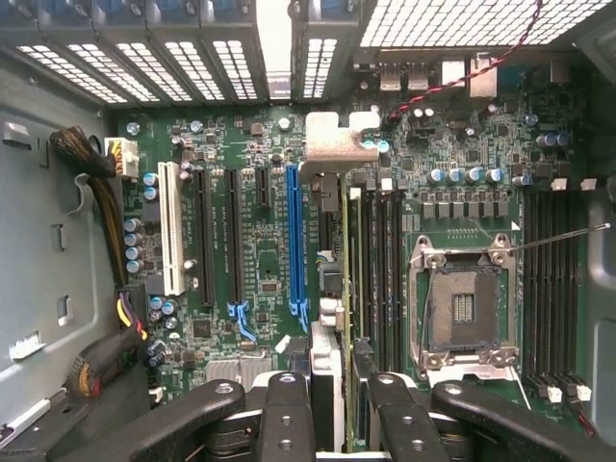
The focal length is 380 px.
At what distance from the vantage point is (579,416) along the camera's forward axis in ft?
0.83

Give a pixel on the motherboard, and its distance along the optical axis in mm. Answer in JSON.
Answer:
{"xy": [250, 259], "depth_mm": 258}

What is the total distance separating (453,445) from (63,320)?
0.636 ft

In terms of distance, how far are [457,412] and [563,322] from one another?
224 mm

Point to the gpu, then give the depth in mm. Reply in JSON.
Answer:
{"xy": [327, 385], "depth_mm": 123}

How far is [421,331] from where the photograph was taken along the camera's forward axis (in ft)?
0.86

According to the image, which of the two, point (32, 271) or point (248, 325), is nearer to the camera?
point (32, 271)

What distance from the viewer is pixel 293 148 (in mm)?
254

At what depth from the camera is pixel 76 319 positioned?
20.9cm

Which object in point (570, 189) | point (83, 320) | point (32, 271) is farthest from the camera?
point (570, 189)

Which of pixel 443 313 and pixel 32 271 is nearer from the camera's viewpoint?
pixel 32 271

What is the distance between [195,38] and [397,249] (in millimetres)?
176

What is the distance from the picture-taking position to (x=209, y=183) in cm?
25.2

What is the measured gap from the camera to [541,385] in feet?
0.85

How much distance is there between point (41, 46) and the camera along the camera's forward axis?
15.5cm

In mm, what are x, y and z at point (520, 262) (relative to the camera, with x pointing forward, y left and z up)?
(265, -150, -19)

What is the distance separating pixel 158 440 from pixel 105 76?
0.595 feet

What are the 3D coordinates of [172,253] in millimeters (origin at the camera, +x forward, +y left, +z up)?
(243, 86, -11)

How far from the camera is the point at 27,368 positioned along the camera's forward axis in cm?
16.9
